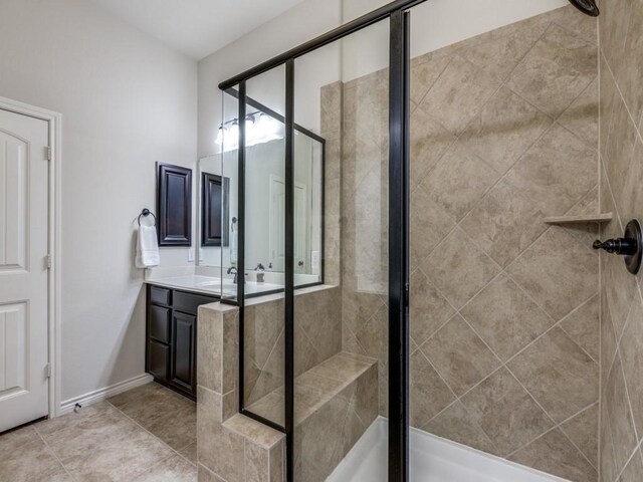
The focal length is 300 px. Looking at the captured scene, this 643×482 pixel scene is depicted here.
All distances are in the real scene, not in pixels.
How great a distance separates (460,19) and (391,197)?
1.29m

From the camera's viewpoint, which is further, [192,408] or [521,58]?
[192,408]

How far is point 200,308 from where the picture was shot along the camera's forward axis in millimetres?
1408

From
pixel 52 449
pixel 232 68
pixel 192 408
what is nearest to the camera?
pixel 52 449

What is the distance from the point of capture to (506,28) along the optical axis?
147 centimetres

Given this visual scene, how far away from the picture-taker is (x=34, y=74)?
200cm

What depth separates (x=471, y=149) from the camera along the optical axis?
156cm

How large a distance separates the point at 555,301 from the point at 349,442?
113cm

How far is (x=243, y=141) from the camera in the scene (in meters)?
1.45

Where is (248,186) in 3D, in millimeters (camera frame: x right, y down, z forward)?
(-358, -269, 1464)

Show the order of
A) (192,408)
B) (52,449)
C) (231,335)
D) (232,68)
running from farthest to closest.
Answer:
(232,68) → (192,408) → (52,449) → (231,335)

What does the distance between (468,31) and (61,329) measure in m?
3.18

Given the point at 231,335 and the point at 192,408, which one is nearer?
the point at 231,335

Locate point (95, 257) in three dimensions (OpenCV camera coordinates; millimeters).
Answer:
(-1727, 127, 2281)

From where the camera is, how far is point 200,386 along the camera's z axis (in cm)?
137

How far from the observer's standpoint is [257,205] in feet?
4.78

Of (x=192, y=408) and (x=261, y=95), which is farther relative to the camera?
(x=192, y=408)

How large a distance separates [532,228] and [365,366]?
1024mm

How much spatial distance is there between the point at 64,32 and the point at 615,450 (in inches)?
148

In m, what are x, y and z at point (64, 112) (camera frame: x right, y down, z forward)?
(-1.83, -0.91, 2.12)

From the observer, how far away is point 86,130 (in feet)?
7.32

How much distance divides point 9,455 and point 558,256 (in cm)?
306

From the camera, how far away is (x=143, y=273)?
8.48 feet
